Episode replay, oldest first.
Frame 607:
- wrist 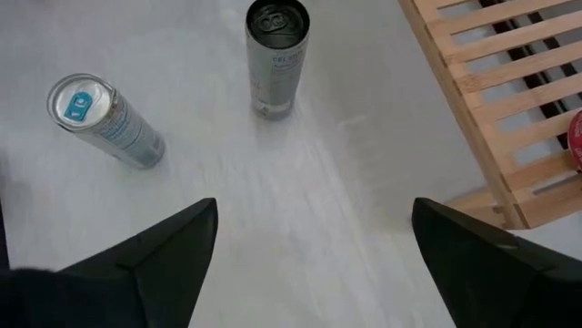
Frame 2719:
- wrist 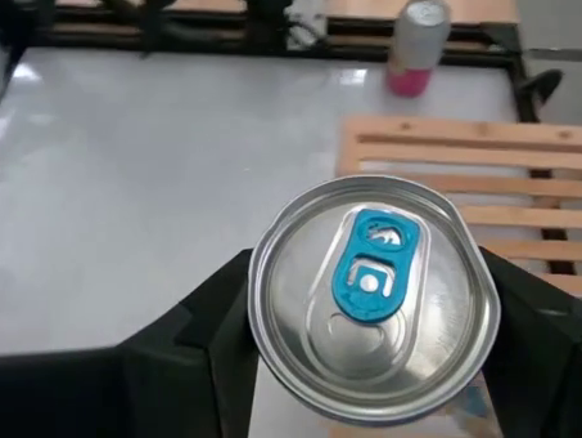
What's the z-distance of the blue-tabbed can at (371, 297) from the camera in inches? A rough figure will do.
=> Around 3 inches.
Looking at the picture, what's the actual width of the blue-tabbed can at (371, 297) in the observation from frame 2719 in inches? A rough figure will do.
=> Around 2 inches.
